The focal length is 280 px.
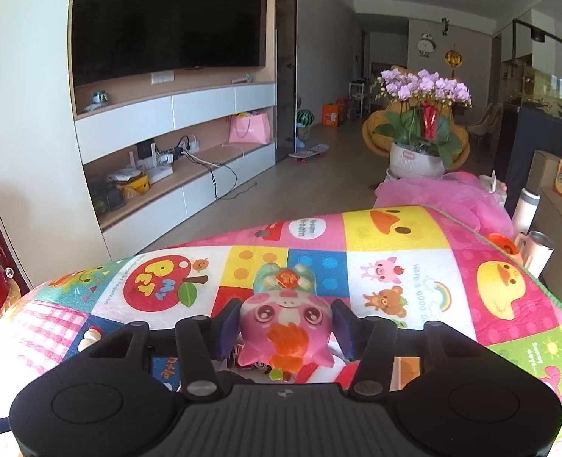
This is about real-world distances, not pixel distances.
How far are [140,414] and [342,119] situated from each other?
4.85 metres

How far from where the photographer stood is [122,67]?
3.448ft

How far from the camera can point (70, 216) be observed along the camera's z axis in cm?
94.8

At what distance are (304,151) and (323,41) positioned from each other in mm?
2076

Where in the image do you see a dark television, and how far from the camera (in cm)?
(167,28), 117.6 cm

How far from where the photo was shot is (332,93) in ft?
13.98

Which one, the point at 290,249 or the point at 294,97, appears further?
the point at 294,97

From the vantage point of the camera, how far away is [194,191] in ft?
5.33

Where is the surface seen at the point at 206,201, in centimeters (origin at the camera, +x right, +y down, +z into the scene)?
(-47.1, -17.4, 175.4)

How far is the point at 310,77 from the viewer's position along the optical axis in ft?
11.07

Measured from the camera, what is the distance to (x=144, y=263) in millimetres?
459

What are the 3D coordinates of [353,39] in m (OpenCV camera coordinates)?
(1.393, -3.693, 4.476)

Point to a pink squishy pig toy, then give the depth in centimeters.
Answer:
(287, 327), 11.3 centimeters

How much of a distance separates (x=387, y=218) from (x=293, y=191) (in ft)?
4.92

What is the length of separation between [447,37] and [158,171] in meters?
5.30

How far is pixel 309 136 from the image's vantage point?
10.910 feet

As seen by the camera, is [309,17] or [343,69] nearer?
[309,17]

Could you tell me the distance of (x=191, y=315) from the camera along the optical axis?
0.37 meters

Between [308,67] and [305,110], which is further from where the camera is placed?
[308,67]
